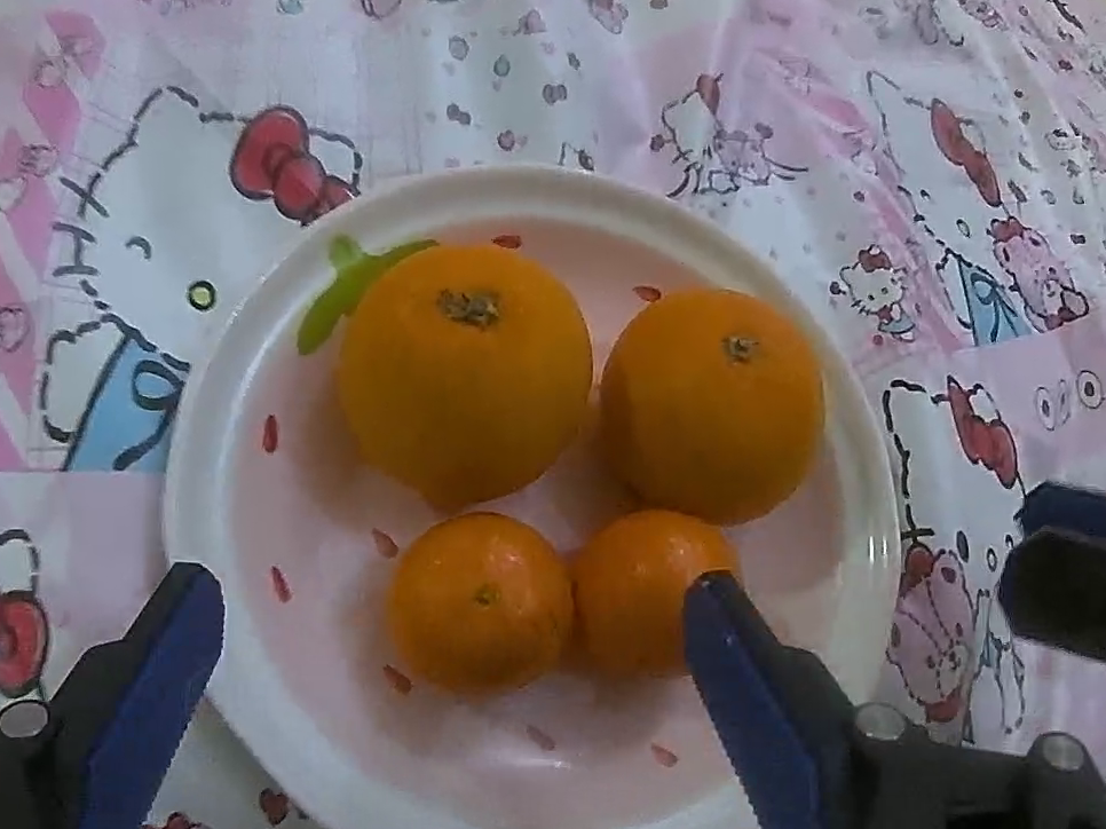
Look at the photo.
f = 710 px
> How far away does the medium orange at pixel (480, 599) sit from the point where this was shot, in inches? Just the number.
5.8
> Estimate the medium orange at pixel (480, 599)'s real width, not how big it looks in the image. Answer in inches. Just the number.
1.7
